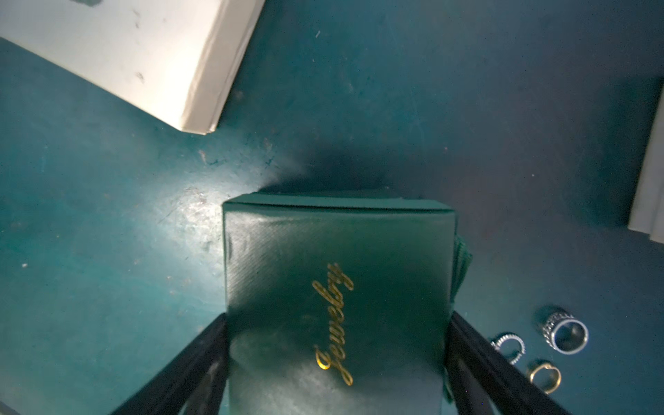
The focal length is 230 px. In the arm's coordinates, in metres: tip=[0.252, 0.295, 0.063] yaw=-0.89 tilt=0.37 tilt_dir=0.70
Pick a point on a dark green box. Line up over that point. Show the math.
Dark green box: pixel (337, 273)
Where the gripper would land: (343, 335)
Error right in the picture ≈ -0.003 m
Error up in the picture ≈ 0.028 m
Picture right, in the arm's axes = (cos(yaw), sin(yaw)) = (cos(-0.89), sin(-0.89)) = (0.629, -0.777)
Picture up, in the arm's axes = (-sin(yaw), cos(yaw)) = (0.777, 0.629)
Move = error right × picture right + error up × picture up = -0.003 × (0.629, -0.777) + 0.028 × (0.777, 0.629) = (0.020, 0.020) m
Target = tip + move = (0.252, 0.295) + (0.020, 0.020) = (0.272, 0.315) m
Length of the move = √(0.020² + 0.020²) = 0.028 m
Lined up already (within 0.02 m)? 0.028 ≥ 0.02, so no
